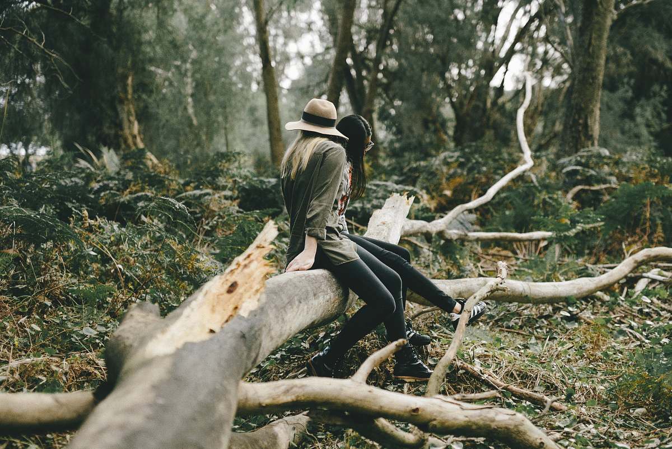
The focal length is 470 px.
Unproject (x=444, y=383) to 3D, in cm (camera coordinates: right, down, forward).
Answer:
(78, 114, 336)

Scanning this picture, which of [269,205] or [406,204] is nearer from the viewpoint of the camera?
[406,204]

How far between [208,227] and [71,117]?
21.9 ft

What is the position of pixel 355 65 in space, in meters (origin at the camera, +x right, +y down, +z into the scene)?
(0.71, -5.65, 16.67)

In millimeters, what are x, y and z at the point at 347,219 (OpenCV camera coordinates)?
(182, -85, 7445)

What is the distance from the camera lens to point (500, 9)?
15.3 metres

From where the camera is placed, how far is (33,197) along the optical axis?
516cm

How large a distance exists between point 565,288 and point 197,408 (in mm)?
4621

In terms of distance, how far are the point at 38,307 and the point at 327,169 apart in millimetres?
2612

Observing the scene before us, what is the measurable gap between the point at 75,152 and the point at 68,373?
7872 mm

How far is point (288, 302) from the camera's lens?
2527 millimetres

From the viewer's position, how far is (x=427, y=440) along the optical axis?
236 centimetres

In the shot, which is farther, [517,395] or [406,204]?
[406,204]

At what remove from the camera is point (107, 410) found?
4.79 feet

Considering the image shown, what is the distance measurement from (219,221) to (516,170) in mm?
5704

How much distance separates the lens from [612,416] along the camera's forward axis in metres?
3.11

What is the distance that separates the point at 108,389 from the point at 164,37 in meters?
12.7

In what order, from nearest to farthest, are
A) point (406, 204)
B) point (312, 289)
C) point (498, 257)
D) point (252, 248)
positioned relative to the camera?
point (252, 248)
point (312, 289)
point (406, 204)
point (498, 257)

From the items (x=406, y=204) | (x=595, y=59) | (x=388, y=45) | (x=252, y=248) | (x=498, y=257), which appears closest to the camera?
(x=252, y=248)

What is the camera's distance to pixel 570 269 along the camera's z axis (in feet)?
19.1

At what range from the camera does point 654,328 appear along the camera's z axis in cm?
433

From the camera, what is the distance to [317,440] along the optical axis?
2.73 meters
